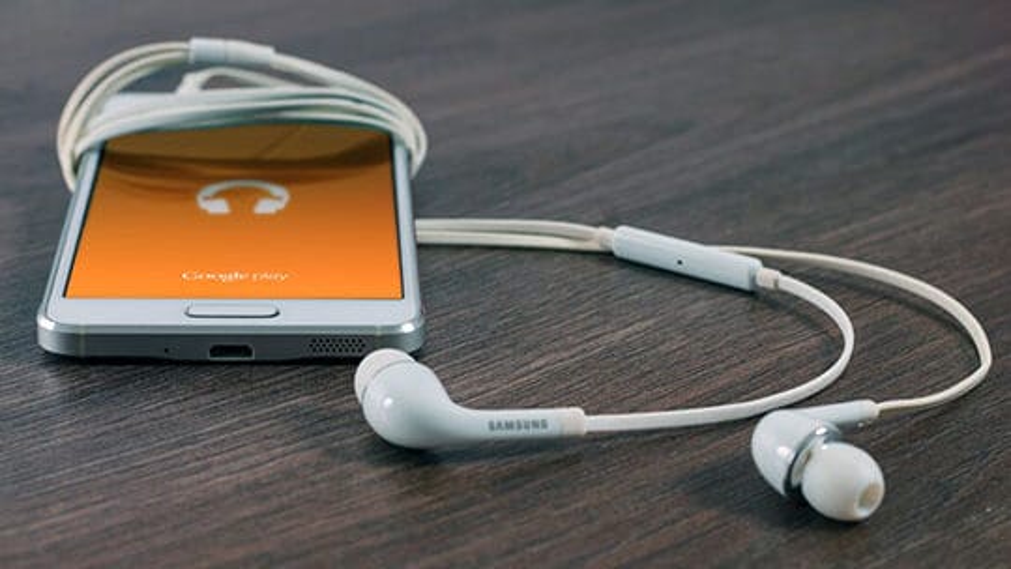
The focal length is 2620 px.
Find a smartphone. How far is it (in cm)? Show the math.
Pixel: (236, 246)
Edges: (53, 264), (412, 231)
Apparent span = sqrt((412 - 53)^2 + (264 - 231)^2) = 361 px
Physical span: about 6.4 cm
Depth = focal length * physical span / apparent span = 2620 * 6.4 / 361 = 46.4 cm
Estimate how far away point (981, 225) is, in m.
0.510
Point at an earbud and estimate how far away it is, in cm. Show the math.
Pixel: (440, 418)
Edges: (354, 390), (585, 433)
Apparent span = sqrt((585 - 354)^2 + (433 - 390)^2) = 235 px
Physical span: about 3.8 cm
Depth = focal length * physical span / apparent span = 2620 * 3.8 / 235 = 42.4 cm
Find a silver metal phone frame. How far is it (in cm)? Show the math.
Pixel: (231, 332)
Edges: (40, 309), (418, 306)
Apparent span = sqrt((418 - 40)^2 + (309 - 306)^2) = 378 px
Physical span: about 6.4 cm
Depth = focal length * physical span / apparent span = 2620 * 6.4 / 378 = 44.4 cm
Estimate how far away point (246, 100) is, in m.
0.500
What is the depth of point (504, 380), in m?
0.449
